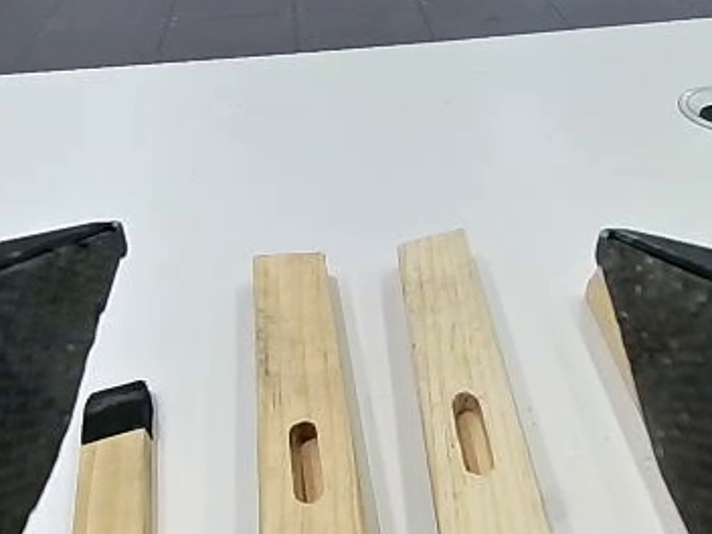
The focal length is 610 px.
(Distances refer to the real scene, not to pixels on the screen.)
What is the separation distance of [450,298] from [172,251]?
0.155 metres

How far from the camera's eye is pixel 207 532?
0.761 feet

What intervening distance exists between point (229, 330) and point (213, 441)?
0.055 meters

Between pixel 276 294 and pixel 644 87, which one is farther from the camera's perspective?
pixel 644 87

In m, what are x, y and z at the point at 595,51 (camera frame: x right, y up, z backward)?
(0.188, 0.169, -0.463)

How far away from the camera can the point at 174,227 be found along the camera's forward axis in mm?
347

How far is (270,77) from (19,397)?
1.370 feet

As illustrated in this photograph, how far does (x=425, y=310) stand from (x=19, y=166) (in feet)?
0.941

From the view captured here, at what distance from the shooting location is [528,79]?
0.439 metres

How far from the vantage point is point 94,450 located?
9.55 inches

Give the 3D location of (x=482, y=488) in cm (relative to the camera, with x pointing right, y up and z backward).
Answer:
(4.3, -7.4, -21.3)

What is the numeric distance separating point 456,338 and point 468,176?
13.9 centimetres

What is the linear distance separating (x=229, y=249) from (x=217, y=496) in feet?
0.437

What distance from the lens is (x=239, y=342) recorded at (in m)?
0.288

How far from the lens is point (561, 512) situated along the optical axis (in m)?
0.229

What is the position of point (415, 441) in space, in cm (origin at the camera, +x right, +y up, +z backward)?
(2.4, -6.9, -25.0)

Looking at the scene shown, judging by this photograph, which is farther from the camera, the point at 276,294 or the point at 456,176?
the point at 456,176

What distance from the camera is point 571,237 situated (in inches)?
12.80

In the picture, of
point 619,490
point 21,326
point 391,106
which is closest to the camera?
point 21,326

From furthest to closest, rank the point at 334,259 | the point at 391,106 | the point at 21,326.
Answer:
the point at 391,106
the point at 334,259
the point at 21,326

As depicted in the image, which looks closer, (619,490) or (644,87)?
(619,490)

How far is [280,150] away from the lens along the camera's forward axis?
1.287 feet

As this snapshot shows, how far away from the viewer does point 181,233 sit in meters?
0.342
